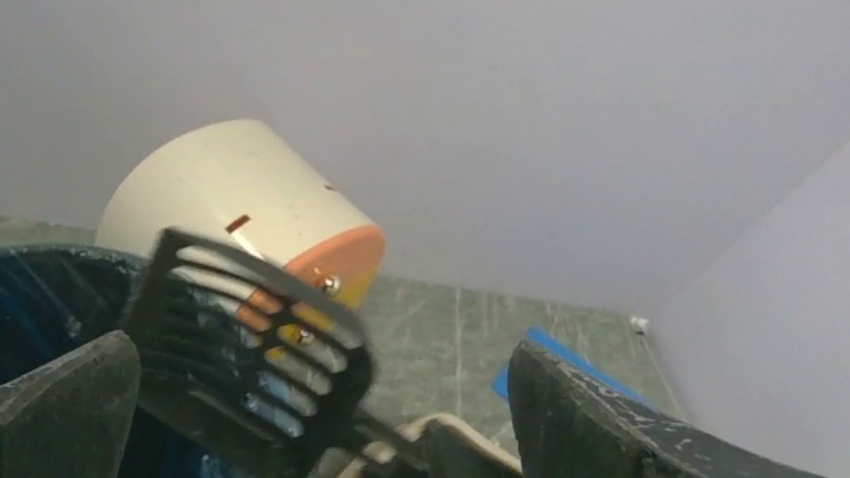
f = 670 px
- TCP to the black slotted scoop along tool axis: 9 centimeters
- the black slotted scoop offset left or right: left 4 centimeters
